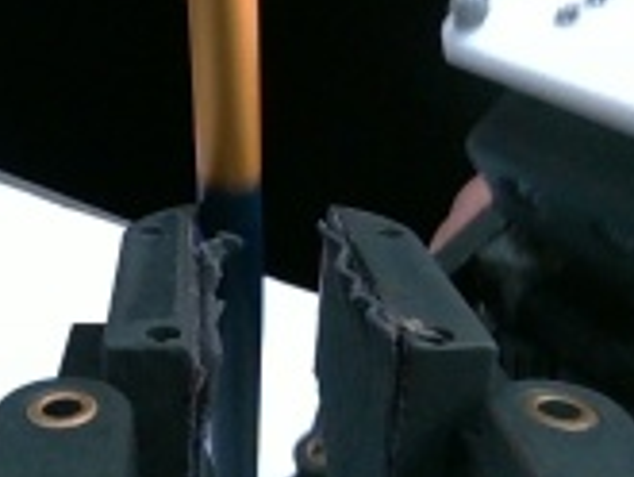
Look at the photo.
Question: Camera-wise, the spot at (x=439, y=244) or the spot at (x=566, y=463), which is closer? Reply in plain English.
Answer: The spot at (x=566, y=463) is the nearer one.

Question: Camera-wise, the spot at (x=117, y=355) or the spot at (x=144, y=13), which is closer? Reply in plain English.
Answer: The spot at (x=117, y=355) is the nearer one.

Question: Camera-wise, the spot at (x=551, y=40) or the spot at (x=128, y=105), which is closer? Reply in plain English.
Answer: The spot at (x=551, y=40) is the nearer one.

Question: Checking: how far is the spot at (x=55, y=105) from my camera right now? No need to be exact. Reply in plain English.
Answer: It's roughly 1.34 m from the lens.

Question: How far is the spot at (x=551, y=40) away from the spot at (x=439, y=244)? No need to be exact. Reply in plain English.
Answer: Roughly 0.07 m.

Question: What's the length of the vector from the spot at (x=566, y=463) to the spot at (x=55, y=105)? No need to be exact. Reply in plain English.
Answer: About 1.37 m apart.

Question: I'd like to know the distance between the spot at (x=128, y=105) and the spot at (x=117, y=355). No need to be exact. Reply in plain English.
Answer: Roughly 1.27 m.

